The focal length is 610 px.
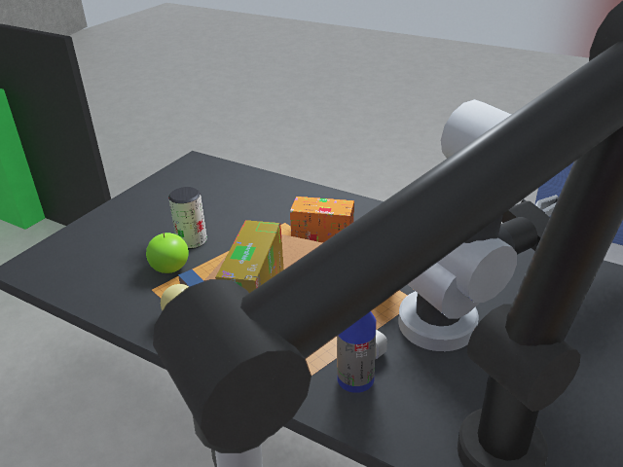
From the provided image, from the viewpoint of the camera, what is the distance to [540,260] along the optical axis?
0.697m

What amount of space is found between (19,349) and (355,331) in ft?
5.895

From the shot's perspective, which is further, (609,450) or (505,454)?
(609,450)

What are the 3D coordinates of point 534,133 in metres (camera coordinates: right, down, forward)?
(0.195, -0.087, 0.532)

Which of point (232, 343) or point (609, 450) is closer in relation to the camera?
point (232, 343)

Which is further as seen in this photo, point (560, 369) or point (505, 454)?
point (505, 454)

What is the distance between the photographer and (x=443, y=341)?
1.025m

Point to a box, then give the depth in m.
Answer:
(319, 217), 1.288 m

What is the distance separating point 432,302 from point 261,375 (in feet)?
1.988

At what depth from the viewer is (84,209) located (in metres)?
2.800

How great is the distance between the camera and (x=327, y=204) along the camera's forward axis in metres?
1.311

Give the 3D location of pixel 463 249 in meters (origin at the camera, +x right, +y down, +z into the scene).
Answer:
(0.237, 0.025, 0.948)

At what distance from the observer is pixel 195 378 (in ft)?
1.426

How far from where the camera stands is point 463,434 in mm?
859

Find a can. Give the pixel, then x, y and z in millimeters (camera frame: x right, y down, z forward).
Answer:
[188, 216], at (-257, -35, 1272)

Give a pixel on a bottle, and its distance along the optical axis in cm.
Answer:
[357,355], 92.7 cm

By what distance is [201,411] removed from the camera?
424mm

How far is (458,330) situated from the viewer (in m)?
1.035

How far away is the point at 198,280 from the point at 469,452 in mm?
590

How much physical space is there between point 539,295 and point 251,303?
1.253ft
